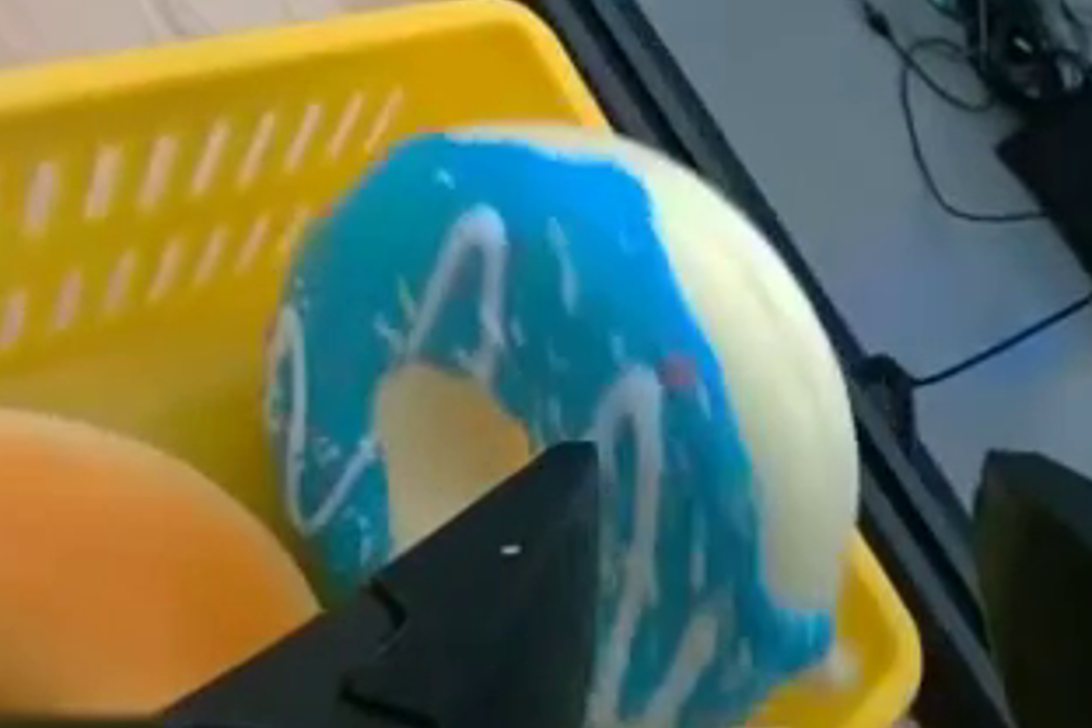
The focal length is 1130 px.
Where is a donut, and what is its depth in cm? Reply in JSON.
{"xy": [540, 299], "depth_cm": 12.5}
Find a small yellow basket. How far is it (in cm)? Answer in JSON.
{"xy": [5, 236], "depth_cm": 12.7}
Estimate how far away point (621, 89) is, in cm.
23.6
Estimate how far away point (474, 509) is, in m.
0.089
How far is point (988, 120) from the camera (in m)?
2.226
